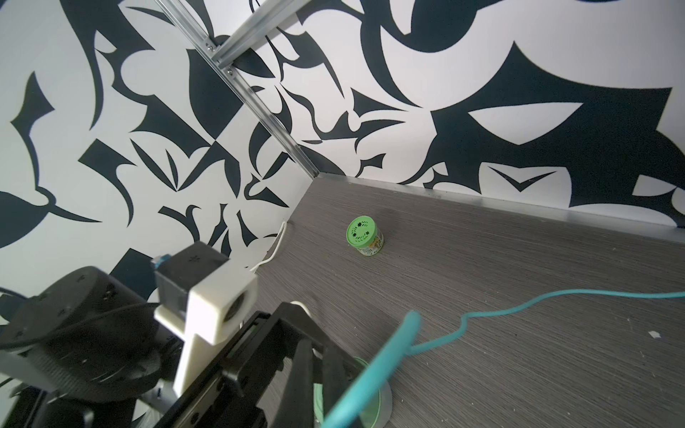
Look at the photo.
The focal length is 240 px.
(1) how far between the surface at (370,322) and the surface at (46,83)
Reply in plain English.
Solution: distance from the surface at (370,322) to the surface at (46,83) is roughly 73.0 centimeters
(2) Which lies at the greater depth: the surface at (370,322) or the surface at (173,276)? Reply in plain English.
Solution: As for the surface at (370,322) and the surface at (173,276), the farther away is the surface at (370,322).
(3) Need depth of the surface at (46,83) from the camera. Reply in plain English.
Solution: From the viewpoint of this photo, the surface at (46,83) is 44.4 centimeters away.
(4) Say the depth of the surface at (184,201). Reply in plain English.
Solution: The camera is separated from the surface at (184,201) by 63.2 centimeters.
(5) Guess how far the surface at (492,42) is from the lens. Reply in plain English.
Solution: The surface at (492,42) has a depth from the camera of 26.8 centimeters.
